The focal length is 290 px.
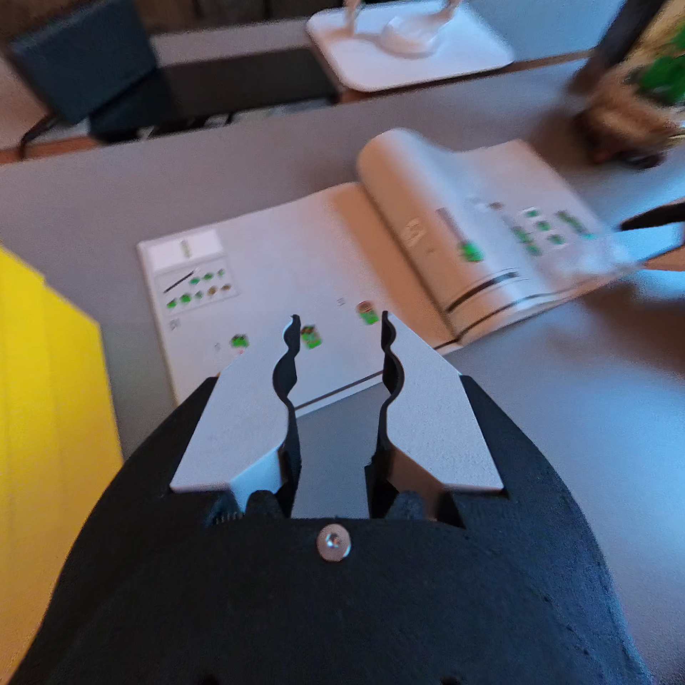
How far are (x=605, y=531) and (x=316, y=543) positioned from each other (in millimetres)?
218

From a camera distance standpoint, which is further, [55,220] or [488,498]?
[55,220]

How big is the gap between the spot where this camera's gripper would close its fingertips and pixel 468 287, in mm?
104

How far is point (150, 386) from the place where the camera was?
0.189 metres

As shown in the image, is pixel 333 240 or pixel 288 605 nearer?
pixel 288 605

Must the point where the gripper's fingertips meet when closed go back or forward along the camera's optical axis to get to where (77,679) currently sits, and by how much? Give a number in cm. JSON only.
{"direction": "back", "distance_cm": 11.5}

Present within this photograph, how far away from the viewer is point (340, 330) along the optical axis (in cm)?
21.1

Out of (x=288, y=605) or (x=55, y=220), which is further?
(x=55, y=220)

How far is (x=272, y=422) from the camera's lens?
7.8 centimetres

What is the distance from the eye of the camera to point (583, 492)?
0.592ft

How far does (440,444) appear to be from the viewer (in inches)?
2.82

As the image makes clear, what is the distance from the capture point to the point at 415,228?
22.3 cm

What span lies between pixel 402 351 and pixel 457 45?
471 millimetres

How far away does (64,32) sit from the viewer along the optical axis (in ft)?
0.773

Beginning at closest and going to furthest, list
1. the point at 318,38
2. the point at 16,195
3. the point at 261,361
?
the point at 261,361 < the point at 16,195 < the point at 318,38

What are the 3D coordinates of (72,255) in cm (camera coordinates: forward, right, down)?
(22.1, -20.8, -6.7)

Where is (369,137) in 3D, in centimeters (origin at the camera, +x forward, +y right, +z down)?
(29.2, 2.7, -20.8)

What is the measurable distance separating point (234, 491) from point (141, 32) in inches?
17.31

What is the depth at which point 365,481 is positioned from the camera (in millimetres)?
176

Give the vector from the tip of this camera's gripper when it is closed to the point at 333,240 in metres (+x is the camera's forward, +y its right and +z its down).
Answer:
(0.087, -0.007, -0.070)

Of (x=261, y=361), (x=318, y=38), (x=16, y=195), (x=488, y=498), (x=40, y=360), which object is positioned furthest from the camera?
(x=318, y=38)

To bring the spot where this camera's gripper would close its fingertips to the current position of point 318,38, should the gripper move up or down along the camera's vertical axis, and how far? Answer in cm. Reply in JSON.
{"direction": "up", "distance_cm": 35.4}

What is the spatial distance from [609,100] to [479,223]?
0.608ft

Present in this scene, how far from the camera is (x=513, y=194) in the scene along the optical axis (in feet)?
0.895

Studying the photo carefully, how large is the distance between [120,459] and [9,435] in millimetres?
74

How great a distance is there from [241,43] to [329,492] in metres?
0.488

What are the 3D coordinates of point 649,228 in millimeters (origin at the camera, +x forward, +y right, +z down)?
(267, 285, -105)
